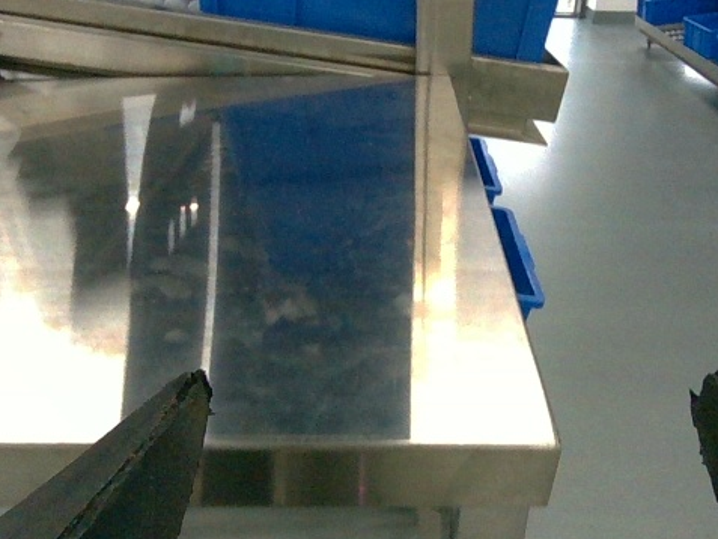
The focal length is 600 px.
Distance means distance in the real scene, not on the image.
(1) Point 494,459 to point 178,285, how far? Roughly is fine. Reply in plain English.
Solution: The actual distance between point 494,459 and point 178,285 is close to 20 centimeters.
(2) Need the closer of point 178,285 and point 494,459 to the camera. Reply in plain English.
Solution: Comparing point 178,285 and point 494,459, the smaller distance from the camera belongs to point 494,459.
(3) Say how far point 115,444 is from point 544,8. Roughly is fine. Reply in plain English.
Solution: The segment joining point 115,444 and point 544,8 has a length of 79 centimeters.
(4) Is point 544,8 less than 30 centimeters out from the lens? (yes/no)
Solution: No
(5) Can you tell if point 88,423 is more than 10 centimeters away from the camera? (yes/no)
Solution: Yes
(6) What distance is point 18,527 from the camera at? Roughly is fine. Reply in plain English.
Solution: The camera sees point 18,527 at a depth of 7 centimeters.
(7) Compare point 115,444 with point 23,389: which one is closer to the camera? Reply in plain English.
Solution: When point 115,444 and point 23,389 are compared by distance to the camera, the closer is point 115,444.
